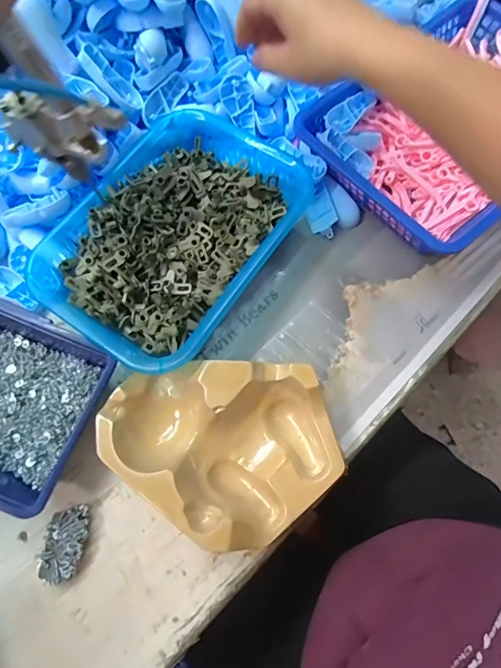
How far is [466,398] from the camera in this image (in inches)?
41.56

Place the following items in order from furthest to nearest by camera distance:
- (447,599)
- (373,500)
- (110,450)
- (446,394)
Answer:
(446,394), (373,500), (110,450), (447,599)

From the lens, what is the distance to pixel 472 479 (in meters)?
0.452

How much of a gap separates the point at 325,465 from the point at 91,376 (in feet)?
0.728

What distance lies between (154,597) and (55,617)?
0.083 m

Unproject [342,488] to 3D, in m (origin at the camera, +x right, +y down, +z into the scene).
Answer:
(0.101, 0.170, 0.439)

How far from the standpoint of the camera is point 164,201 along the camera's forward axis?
38.3 centimetres

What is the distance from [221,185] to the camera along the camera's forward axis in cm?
39.4

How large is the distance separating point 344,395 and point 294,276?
132 mm

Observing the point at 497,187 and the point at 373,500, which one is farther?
the point at 373,500

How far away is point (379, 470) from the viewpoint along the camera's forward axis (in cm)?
43.9

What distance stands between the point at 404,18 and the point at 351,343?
0.364 metres

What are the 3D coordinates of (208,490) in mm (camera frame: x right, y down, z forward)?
(-35, 130, 331)

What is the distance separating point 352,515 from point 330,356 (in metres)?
0.179

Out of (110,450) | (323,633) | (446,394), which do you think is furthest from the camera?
(446,394)

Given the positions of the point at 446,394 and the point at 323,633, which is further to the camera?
the point at 446,394

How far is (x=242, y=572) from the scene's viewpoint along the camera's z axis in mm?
334

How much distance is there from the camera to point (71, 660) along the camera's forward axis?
0.322 metres

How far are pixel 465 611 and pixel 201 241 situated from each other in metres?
0.347

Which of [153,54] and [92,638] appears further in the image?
[153,54]

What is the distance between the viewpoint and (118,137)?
0.418 metres

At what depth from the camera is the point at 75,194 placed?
0.409m

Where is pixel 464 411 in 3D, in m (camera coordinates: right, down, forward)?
(0.557, 0.203, 1.042)
